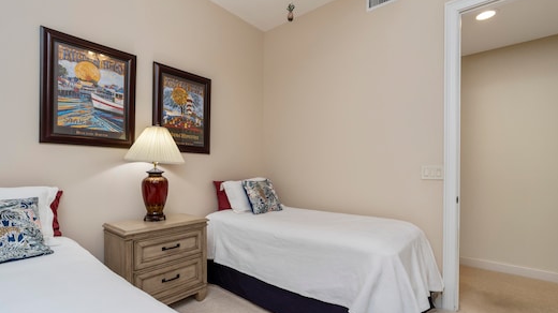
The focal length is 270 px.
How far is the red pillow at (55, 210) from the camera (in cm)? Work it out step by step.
Edge pixels: (57, 189), (56, 236)
Real size ≈ 30.4 cm
Apparent size = √((57 − 56)² + (236 − 189)²) = 47 px
Depth = focal length × real size ÷ apparent size = 270 × 30.4 ÷ 47 = 174.6 cm
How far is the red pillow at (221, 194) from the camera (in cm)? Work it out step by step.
Edge pixels: (219, 180), (224, 210)
Real size ≈ 30.8 cm
Apparent size = √((224 − 219)² + (210 − 180)²) = 30 px
Depth = focal length × real size ÷ apparent size = 270 × 30.8 ÷ 30 = 277.2 cm
